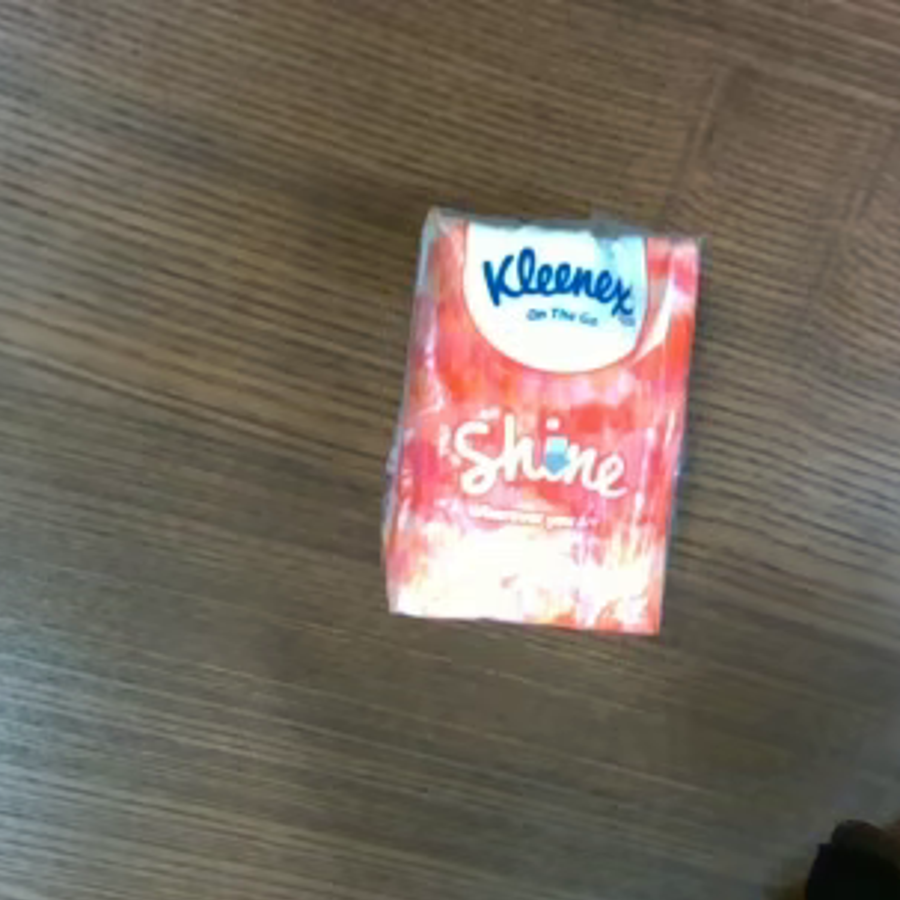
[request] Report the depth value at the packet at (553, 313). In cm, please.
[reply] 17.1 cm
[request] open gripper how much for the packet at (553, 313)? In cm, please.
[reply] 5.2 cm
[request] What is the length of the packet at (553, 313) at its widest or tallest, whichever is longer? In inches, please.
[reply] 2.9 in
